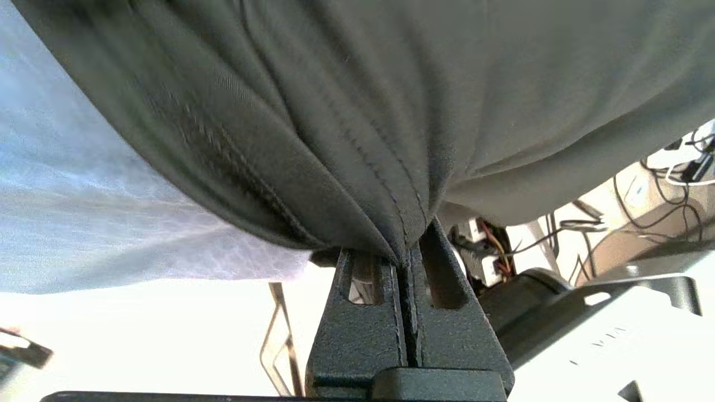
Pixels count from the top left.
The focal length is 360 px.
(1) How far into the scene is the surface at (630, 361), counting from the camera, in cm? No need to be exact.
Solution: Approximately 30 centimetres
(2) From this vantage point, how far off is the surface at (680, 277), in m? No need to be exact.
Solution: Approximately 0.31 metres
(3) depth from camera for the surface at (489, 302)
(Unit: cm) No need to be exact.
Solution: Approximately 42 centimetres
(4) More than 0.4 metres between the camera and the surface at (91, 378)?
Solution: Yes
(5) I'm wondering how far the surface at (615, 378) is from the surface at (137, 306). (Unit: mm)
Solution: Approximately 722 millimetres
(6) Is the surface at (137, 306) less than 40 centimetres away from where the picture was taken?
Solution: No
